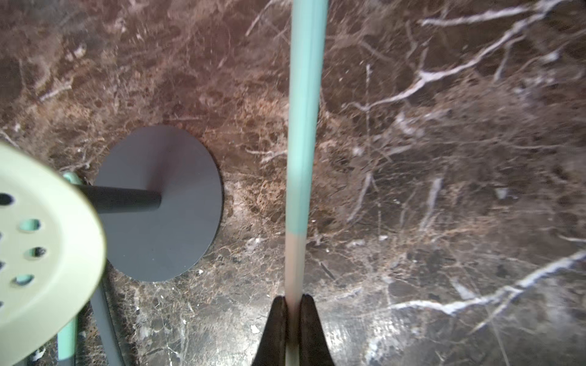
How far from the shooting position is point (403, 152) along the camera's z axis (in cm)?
17.1

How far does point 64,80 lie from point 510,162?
43.7 cm

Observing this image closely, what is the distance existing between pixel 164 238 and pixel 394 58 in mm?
257

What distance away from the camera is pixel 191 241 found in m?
0.19

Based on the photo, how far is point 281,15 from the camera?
0.20m

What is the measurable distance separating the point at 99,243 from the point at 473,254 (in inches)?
9.15

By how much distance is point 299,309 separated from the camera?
0.272 feet

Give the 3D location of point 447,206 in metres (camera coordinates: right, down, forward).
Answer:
(0.125, 0.013, 0.163)

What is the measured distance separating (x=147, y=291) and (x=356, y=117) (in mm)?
246

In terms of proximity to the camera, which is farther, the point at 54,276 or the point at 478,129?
the point at 478,129

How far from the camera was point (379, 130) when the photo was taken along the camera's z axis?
175 millimetres

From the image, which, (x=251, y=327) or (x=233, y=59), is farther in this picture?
(x=233, y=59)

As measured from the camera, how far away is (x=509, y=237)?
0.509 feet

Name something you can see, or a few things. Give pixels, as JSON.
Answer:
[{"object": "cream skimmer", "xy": [304, 127]}]

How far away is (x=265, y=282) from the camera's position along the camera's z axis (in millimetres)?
179

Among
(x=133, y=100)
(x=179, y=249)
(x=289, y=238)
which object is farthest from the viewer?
(x=133, y=100)

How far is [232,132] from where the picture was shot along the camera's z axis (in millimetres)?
194

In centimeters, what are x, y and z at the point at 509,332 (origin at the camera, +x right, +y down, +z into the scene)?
(16.3, 10.0, 15.1)
